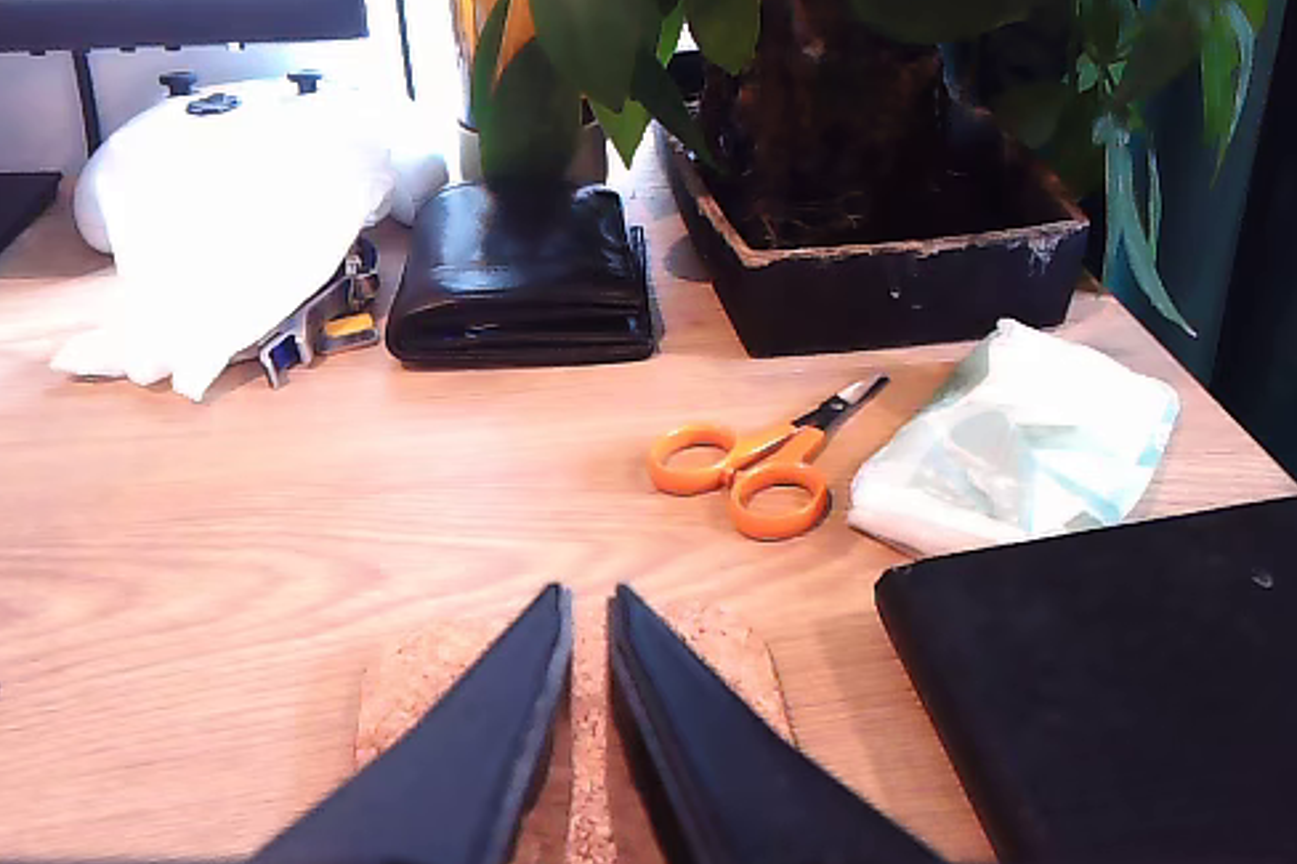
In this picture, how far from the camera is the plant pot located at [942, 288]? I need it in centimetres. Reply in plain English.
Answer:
From where the picture was taken, the plant pot located at [942, 288] is about 41.0cm away.
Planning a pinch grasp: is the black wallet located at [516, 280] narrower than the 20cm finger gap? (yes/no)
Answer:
Yes
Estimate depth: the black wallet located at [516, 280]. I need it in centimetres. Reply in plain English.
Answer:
The picture puts the black wallet located at [516, 280] at a depth of 43.0cm.
